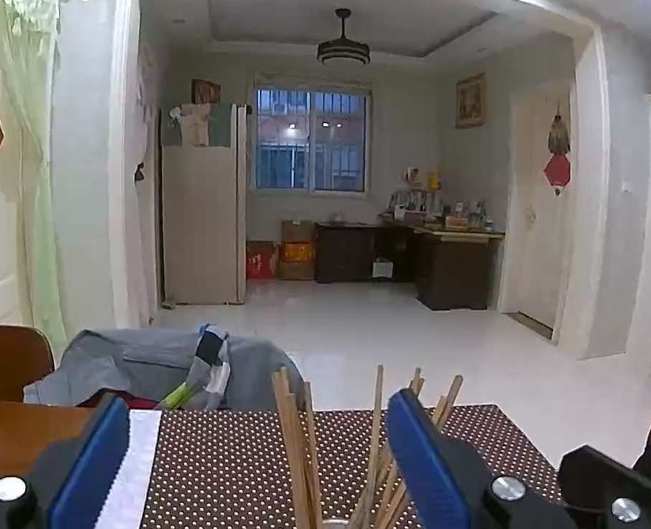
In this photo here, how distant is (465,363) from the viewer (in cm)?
272.2

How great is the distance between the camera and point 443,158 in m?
4.79

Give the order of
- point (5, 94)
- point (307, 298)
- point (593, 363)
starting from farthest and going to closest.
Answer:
point (307, 298)
point (593, 363)
point (5, 94)

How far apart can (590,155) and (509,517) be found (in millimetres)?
3269

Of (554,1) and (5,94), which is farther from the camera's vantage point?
(554,1)

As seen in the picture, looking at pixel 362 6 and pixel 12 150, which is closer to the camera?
pixel 12 150

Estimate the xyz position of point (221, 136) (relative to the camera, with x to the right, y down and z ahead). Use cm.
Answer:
(-84.5, -107.8, 353.1)

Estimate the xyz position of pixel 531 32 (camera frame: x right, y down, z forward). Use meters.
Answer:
(1.790, -1.912, 3.053)

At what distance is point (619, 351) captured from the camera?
111.13 inches

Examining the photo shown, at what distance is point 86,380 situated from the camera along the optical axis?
0.70m

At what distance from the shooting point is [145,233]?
300.4 centimetres

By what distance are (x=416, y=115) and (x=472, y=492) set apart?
16.819ft

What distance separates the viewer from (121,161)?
6.762 ft

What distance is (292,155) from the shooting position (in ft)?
15.38

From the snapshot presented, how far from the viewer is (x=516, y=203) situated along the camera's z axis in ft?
11.83

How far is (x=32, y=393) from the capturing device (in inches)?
26.43

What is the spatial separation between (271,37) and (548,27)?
2.70 metres

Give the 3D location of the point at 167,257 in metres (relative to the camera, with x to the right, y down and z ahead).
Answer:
(-1.334, -0.065, 3.593)

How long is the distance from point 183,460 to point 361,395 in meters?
1.83

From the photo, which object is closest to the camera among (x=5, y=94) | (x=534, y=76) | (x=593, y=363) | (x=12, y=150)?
(x=5, y=94)

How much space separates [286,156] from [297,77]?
0.90 m

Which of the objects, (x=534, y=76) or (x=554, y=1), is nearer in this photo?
(x=554, y=1)

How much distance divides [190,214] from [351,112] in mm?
2213
